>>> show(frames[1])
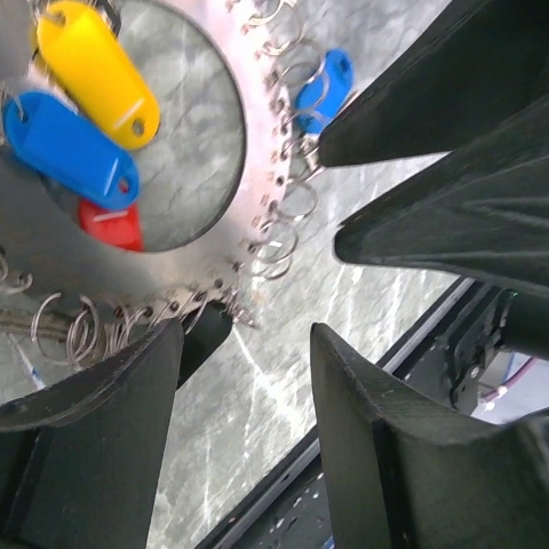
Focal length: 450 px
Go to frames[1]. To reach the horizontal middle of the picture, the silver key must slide right.
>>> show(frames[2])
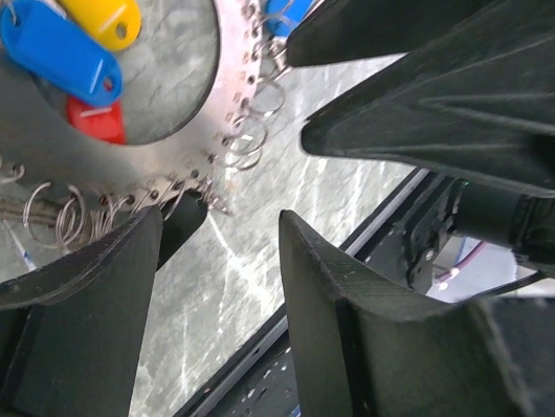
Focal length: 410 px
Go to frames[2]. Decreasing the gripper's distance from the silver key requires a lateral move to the left.
